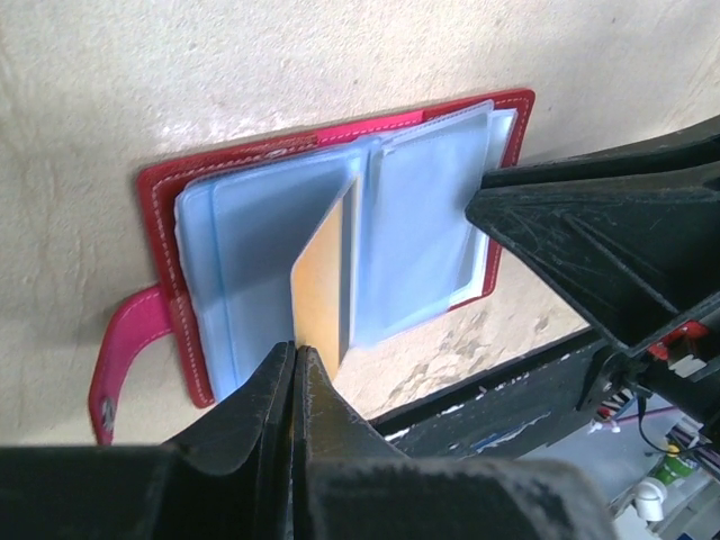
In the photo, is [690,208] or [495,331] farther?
[495,331]

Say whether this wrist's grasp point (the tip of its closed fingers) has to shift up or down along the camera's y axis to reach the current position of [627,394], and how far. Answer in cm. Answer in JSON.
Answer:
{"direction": "down", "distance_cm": 9.5}

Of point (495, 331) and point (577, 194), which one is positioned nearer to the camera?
point (577, 194)

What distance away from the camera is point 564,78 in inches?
8.40

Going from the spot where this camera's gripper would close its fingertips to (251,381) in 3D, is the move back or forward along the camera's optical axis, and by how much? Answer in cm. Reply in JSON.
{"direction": "back", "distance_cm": 4.0}

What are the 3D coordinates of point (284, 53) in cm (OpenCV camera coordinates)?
(-2.2, -6.3, 13.9)

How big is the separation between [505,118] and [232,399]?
15.9 cm

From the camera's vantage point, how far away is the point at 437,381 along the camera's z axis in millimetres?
296

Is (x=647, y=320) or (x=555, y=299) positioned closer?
(x=647, y=320)

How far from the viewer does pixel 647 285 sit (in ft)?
0.585

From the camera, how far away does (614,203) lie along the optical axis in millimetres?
171

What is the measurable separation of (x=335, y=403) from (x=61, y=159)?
95mm

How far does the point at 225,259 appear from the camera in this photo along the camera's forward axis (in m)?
0.157

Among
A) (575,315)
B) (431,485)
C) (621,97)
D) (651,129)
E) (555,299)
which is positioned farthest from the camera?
(575,315)

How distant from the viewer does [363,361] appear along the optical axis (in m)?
0.243

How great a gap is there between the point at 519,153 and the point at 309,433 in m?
0.182

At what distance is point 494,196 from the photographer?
19.0 centimetres

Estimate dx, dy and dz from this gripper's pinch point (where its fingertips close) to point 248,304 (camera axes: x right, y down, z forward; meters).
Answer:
(-0.021, -0.013, 0.025)

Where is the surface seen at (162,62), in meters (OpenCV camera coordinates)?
(-0.052, -0.054, 0.122)

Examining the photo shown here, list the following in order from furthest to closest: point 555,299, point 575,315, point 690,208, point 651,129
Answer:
point 575,315
point 555,299
point 651,129
point 690,208

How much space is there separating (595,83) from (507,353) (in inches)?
6.85

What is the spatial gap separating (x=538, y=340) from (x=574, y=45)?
200 millimetres

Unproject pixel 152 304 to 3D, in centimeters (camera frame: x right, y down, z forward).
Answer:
(-6.9, 1.1, 15.6)

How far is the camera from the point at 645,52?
236 mm

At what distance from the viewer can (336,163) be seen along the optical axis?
0.163 m

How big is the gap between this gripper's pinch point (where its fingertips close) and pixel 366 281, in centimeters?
5.9

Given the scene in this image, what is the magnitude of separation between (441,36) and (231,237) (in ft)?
0.325
